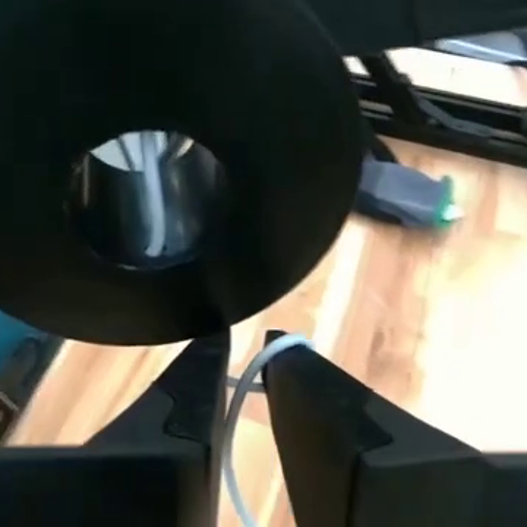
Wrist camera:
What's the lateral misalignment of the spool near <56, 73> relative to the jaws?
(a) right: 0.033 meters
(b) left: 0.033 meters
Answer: (b) left: 0.033 meters
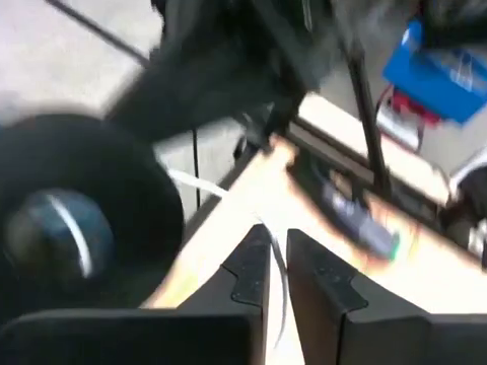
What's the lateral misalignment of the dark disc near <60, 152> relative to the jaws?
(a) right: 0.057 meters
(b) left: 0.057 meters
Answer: (b) left: 0.057 meters
